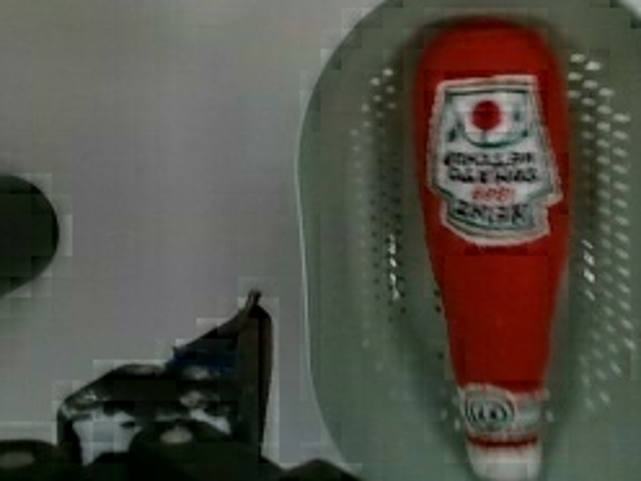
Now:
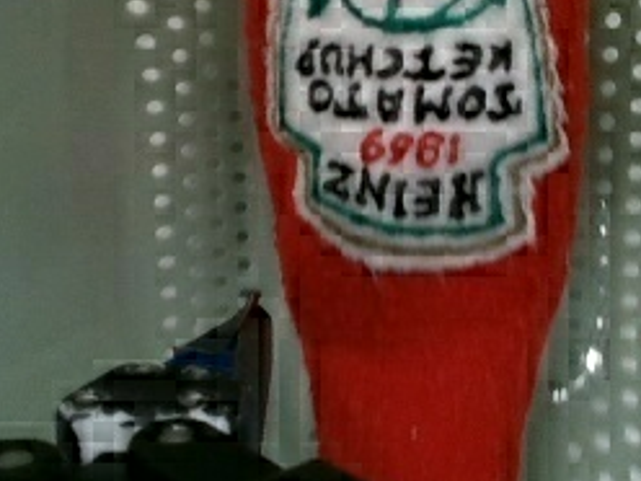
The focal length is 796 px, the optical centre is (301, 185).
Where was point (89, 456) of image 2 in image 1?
on the gripper
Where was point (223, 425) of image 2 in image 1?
on the gripper
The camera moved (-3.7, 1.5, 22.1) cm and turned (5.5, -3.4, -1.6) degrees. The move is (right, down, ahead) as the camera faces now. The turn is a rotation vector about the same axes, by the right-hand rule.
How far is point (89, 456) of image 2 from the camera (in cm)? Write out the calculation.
Same point in image 1: it moves with the camera, so can't triangulate
Estimated depth ≈ 10.8 cm
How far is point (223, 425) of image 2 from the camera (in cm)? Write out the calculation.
Same point in image 1: it moves with the camera, so can't triangulate
Estimated depth ≈ 10.8 cm
